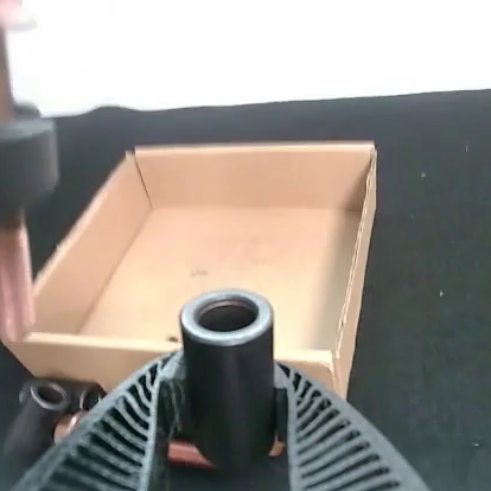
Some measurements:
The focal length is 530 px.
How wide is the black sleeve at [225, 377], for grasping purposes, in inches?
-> 0.7 inches
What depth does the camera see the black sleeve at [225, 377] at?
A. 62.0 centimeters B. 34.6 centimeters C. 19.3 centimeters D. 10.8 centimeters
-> D. 10.8 centimeters
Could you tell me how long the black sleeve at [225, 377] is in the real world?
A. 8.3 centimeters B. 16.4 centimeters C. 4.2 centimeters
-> C. 4.2 centimeters
